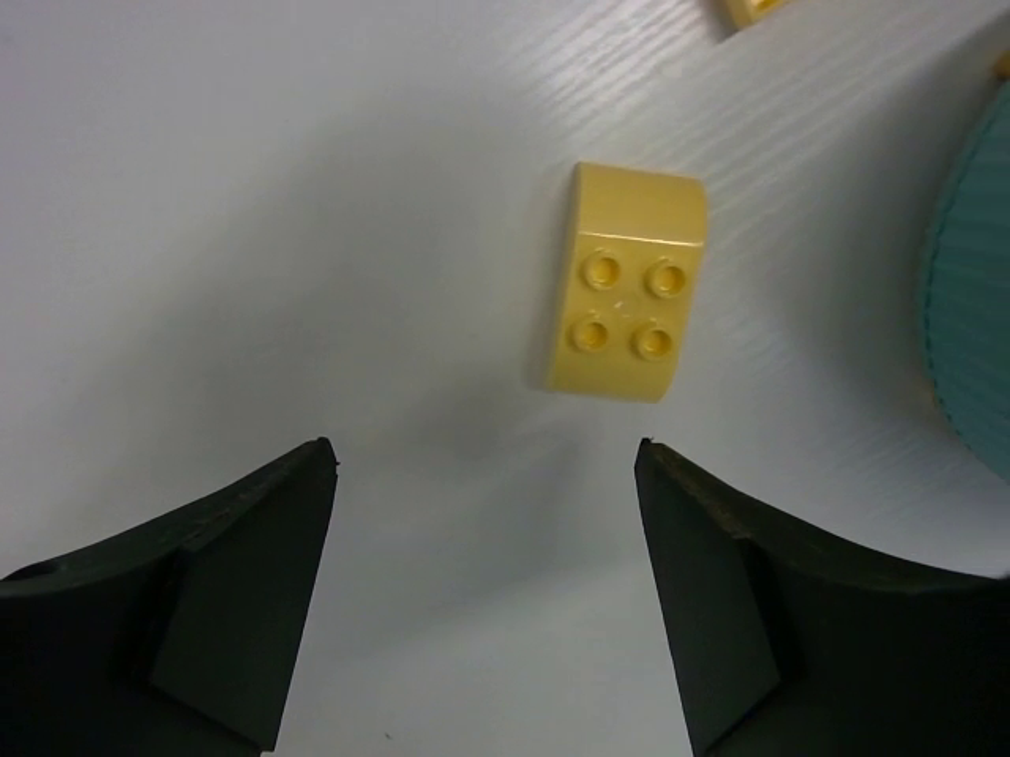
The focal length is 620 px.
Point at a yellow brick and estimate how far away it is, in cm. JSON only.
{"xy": [624, 300], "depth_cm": 15.1}
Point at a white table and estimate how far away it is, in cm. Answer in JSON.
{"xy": [237, 205], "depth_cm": 16.2}
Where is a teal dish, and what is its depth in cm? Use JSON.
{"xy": [971, 300], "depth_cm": 13.2}
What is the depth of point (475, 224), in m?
0.165
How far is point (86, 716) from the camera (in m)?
0.066
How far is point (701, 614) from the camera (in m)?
0.099
